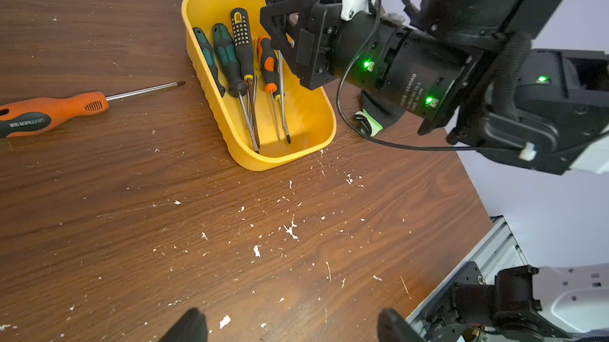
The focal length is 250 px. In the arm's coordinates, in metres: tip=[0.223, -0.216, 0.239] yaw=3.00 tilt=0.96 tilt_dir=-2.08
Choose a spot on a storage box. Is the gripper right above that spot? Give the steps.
Storage box: pixel (225, 126)
Going straight down, the gripper lands at: (198, 294)
Offset right in the picture ~ 0.000 m
Offset up in the picture ~ 0.177 m
Picture right, in the arm's axes = (cos(yaw), sin(yaw)) = (cos(3.00), sin(3.00)) = (-0.990, 0.141)
Picture up, in the arm's axes = (-sin(yaw), cos(yaw)) = (-0.141, -0.990)
Move = offset right * picture right + offset up * picture up = 0.000 * (-0.990, 0.141) + 0.177 * (-0.141, -0.990) = (-0.025, -0.175) m
New position = tip + move = (0.223, -0.216) + (-0.025, -0.175) = (0.198, -0.391) m
Length of the move = sqrt((-0.025)**2 + (-0.175)**2) = 0.177 m
Lined up (within 0.02 m)? 0.177 >= 0.02, so no
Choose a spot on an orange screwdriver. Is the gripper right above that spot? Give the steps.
Orange screwdriver: pixel (45, 114)
Going straight down, the gripper lands at: (198, 294)
Offset right in the picture ~ -0.170 m
Offset up in the picture ~ 0.153 m
Picture right, in the arm's axes = (cos(yaw), sin(yaw)) = (cos(3.00), sin(3.00)) = (-0.990, 0.141)
Picture up, in the arm's axes = (-sin(yaw), cos(yaw)) = (-0.141, -0.990)
Move = offset right * picture right + offset up * picture up = -0.170 * (-0.990, 0.141) + 0.153 * (-0.141, -0.990) = (0.147, -0.175) m
New position = tip + move = (0.223, -0.216) + (0.147, -0.175) = (0.370, -0.391) m
Length of the move = sqrt(0.147**2 + (-0.175)**2) = 0.229 m
Lined up (within 0.02 m)? 0.229 >= 0.02, so no
